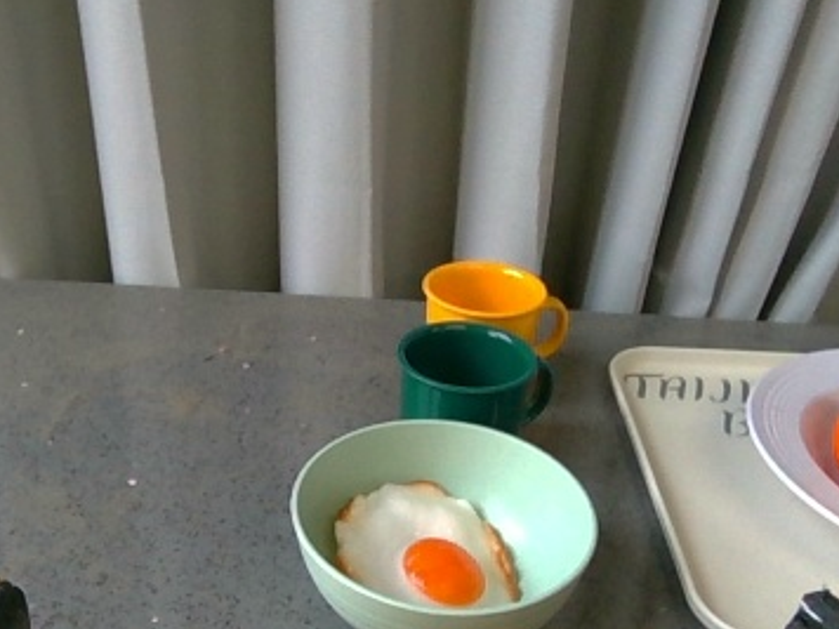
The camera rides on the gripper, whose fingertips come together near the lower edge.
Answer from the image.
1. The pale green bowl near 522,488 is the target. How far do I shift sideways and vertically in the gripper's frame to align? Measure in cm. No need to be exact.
right 9, down 18
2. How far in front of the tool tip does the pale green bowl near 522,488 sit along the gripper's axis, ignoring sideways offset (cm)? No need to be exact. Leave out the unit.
29
